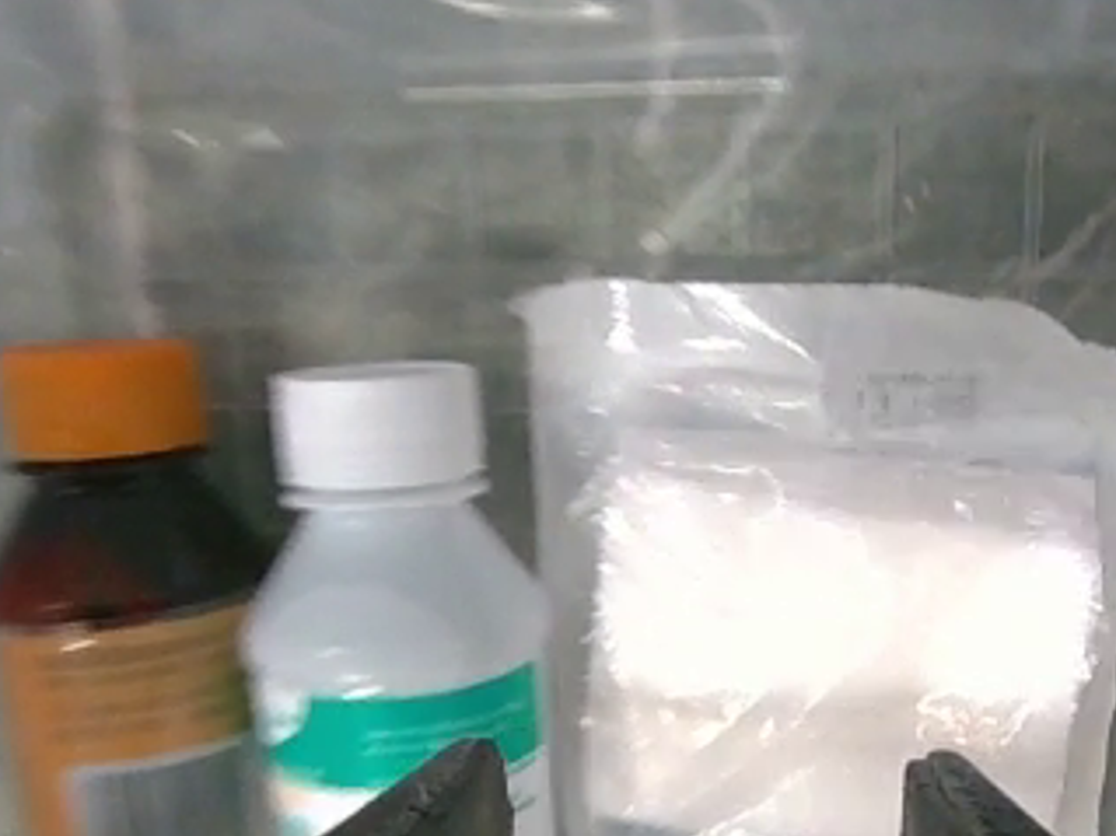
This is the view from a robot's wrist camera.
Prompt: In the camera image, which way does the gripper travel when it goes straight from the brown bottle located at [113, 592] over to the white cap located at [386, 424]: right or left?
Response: right

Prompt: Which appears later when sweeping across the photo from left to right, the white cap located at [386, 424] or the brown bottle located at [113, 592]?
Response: the white cap

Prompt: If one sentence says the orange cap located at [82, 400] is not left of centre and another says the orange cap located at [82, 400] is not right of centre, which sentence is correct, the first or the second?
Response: the second

